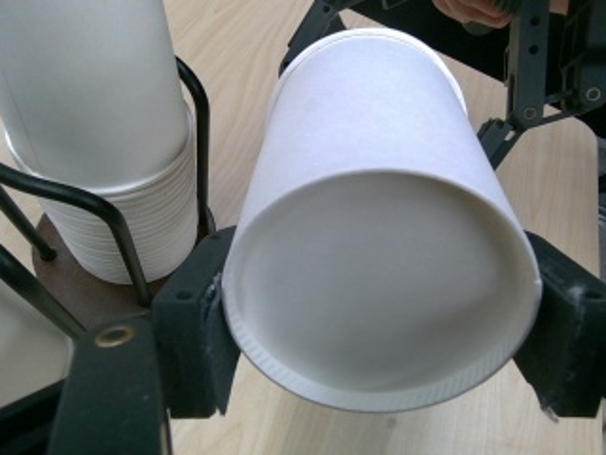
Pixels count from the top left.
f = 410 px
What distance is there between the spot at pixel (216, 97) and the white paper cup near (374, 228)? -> 32.2 centimetres
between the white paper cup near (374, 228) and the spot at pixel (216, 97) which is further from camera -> The spot at pixel (216, 97)
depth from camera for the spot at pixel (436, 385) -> 8.2 centimetres
